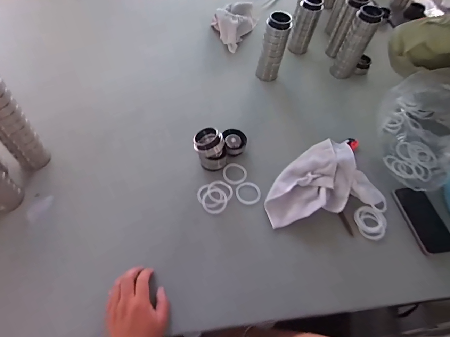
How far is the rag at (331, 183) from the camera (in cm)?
65.1
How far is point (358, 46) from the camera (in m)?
0.79
